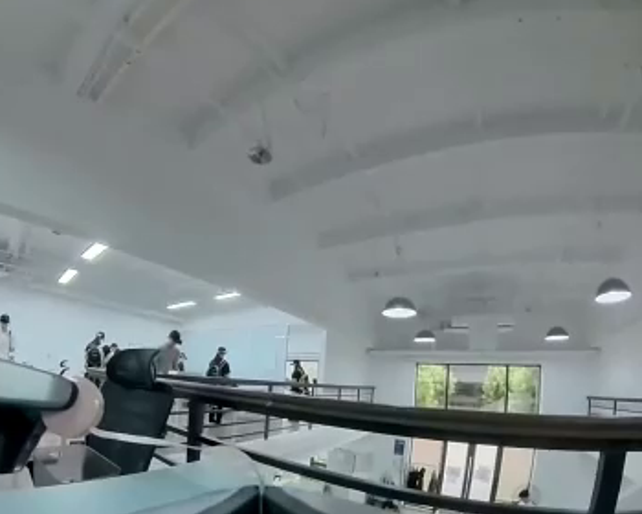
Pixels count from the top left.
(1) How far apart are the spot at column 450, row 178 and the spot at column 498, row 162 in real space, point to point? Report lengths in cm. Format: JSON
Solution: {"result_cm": 63.9}
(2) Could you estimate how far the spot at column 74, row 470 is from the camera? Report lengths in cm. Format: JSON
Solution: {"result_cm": 55.4}
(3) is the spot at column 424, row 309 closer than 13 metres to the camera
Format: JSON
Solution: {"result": true}
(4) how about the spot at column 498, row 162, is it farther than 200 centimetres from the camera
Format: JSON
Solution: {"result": true}
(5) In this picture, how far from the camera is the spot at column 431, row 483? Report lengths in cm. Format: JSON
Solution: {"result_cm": 582.3}
